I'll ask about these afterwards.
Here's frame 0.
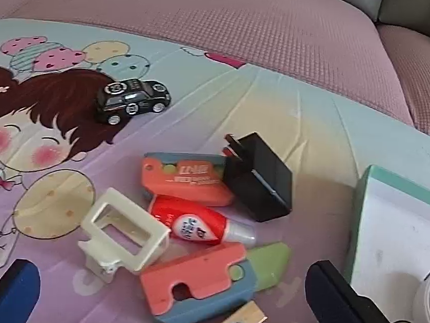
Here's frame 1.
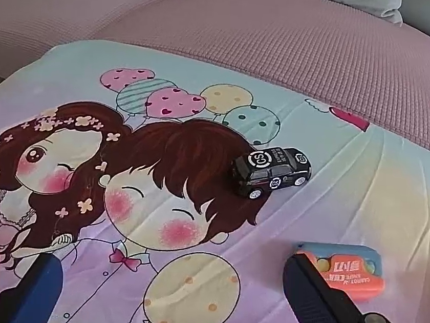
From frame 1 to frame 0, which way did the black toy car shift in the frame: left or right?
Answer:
Left
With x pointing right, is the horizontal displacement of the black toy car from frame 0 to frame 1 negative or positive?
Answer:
Positive
